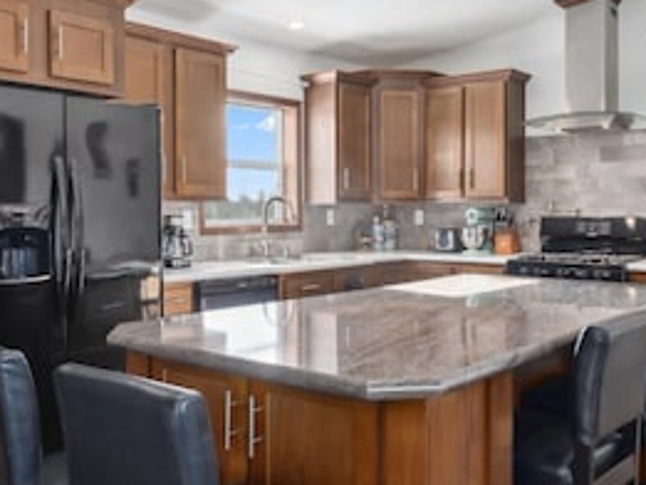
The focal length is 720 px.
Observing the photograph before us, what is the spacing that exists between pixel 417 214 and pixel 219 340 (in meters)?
4.70

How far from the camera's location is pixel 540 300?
264cm

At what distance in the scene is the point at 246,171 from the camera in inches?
211

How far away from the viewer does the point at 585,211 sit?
5.44 meters

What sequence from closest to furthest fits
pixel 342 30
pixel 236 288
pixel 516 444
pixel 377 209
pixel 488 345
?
pixel 488 345 → pixel 516 444 → pixel 236 288 → pixel 342 30 → pixel 377 209

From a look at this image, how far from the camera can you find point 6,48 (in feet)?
10.1

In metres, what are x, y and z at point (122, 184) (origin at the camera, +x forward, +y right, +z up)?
(3.19, -0.89, 0.26)

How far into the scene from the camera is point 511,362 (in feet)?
5.35

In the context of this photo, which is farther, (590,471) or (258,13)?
(258,13)

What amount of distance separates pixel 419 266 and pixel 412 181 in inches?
27.5

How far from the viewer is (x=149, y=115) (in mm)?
3309

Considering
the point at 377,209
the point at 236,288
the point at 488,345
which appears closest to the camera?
the point at 488,345

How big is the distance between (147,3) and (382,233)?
9.17 feet

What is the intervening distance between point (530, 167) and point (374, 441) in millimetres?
4564

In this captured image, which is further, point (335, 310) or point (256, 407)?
point (335, 310)

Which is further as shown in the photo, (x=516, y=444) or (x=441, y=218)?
(x=441, y=218)

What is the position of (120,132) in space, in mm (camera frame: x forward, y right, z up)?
(3182, -905, 491)

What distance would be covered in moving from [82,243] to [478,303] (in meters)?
1.63

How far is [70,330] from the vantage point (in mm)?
2975

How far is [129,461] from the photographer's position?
124 cm

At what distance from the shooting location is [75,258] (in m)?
2.97

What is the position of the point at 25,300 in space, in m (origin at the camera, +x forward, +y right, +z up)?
(2.83, -1.17, -0.23)

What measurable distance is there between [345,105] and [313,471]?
4302mm
